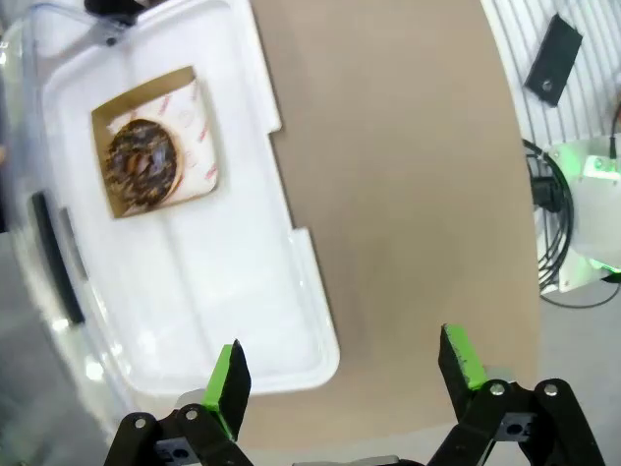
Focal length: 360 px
how far away is the chocolate donut at (144, 165) from the camera in this shot
Options: 0.495 metres | 0.345 metres
Answer:
0.345 metres
Where along the depth axis is the surface at (366, 381), counting from the camera?
Options: 1.462 metres | 0.404 metres | 0.769 metres
Answer:
0.404 metres
Estimate the distance between the camera and the surface at (404, 359).
Options: 0.392 metres | 0.181 metres
Answer:
0.392 metres
Find the distance between the surface at (433, 149) and the camera.
Options: 0.224 metres | 0.338 metres
Answer:
0.338 metres
How far does the camera sit from the surface at (375, 300)?
Options: 0.175 metres | 0.379 metres
Answer:
0.379 metres
is the surface at (536, 289) further away than 0.7 metres from cam
Options: Yes | No
Answer:
No
Quick one: depth of the surface at (162, 273)?
Options: 0.796 metres | 0.396 metres | 0.197 metres
Answer:
0.396 metres
